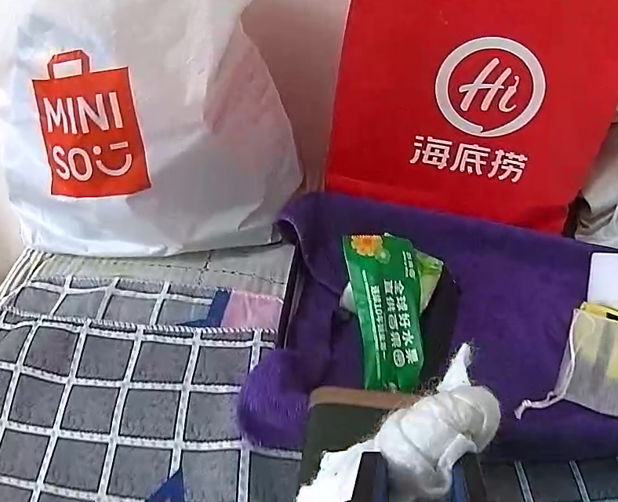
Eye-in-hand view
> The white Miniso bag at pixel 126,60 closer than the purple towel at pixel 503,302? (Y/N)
Y
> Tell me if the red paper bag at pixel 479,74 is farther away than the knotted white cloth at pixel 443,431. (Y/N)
Y
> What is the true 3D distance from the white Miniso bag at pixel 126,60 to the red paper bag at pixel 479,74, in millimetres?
243 millimetres
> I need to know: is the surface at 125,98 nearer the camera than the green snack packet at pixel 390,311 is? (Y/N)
Y
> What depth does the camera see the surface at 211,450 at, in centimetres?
25.8 centimetres
